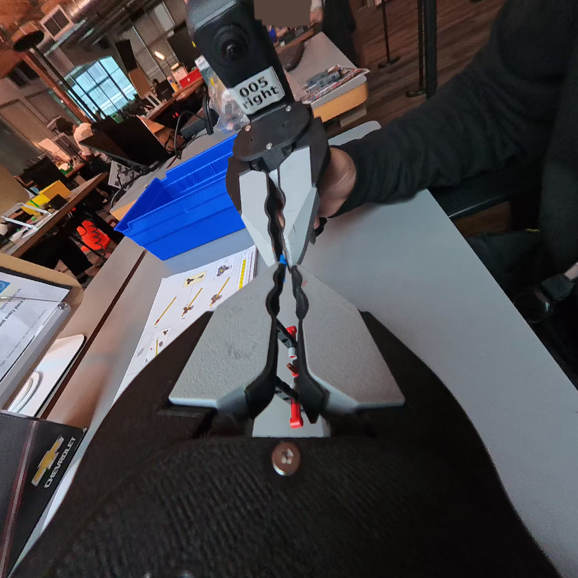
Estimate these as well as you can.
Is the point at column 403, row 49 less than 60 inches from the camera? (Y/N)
N
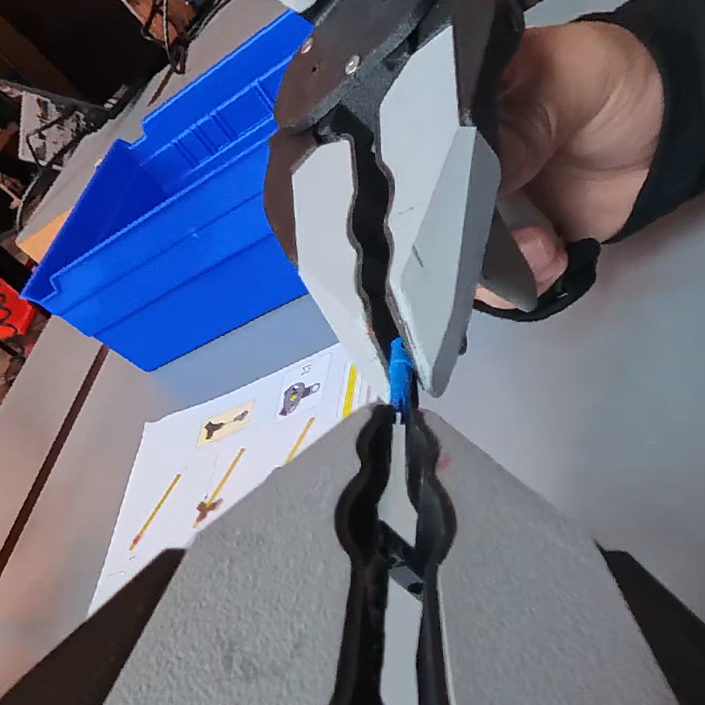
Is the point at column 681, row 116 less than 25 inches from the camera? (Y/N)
Y
